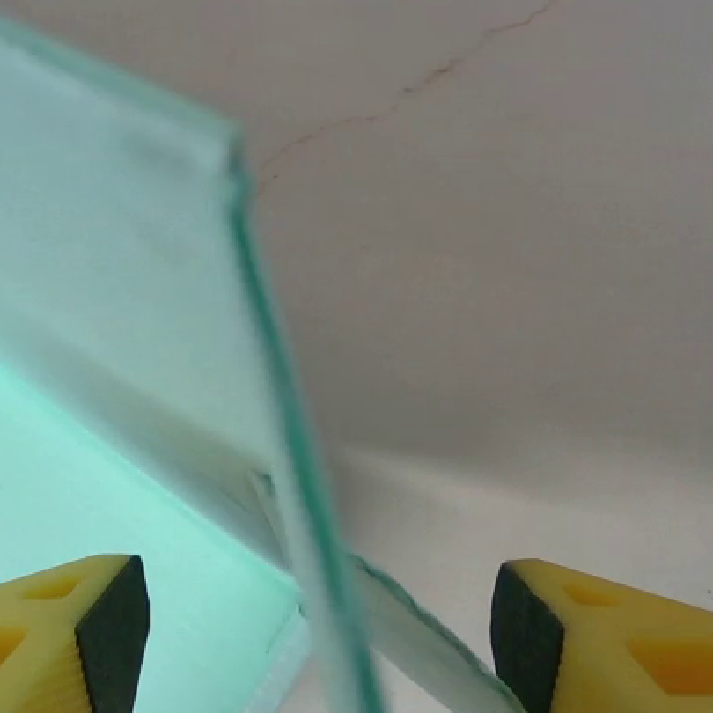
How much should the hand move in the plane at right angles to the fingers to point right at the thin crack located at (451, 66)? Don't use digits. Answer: right by thirty-eight millimetres; up by fifty-four millimetres
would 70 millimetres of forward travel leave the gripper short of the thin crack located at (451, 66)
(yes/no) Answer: yes
